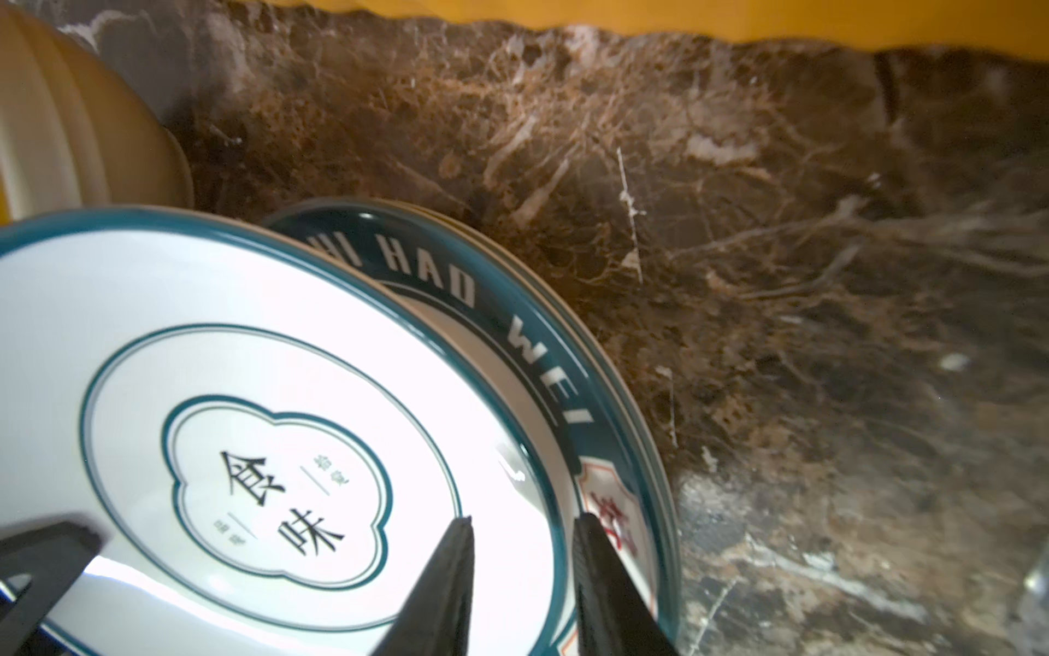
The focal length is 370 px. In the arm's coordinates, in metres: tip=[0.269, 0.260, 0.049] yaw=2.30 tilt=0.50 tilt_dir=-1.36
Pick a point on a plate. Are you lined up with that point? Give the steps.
Plate: at (246, 415)
Going straight down, the gripper lands at: (528, 522)
Gap right in the picture ~ -0.090 m
Gap up in the picture ~ 0.018 m
Picture right, in the arm's axes = (cos(yaw), sin(yaw)) = (cos(2.30), sin(2.30)) = (-0.666, 0.746)
Picture up, in the arm's axes = (-sin(yaw), cos(yaw)) = (-0.746, -0.666)
Move = gap right * picture right + gap up * picture up = -0.090 * (-0.666, 0.746) + 0.018 * (-0.746, -0.666) = (0.047, -0.079) m
Target = tip + move = (0.269, 0.260) + (0.047, -0.079) = (0.316, 0.181) m
Distance to move = sqrt(0.047**2 + (-0.079)**2) = 0.092 m
Lined up (within 0.02 m)? 0.092 >= 0.02, so no
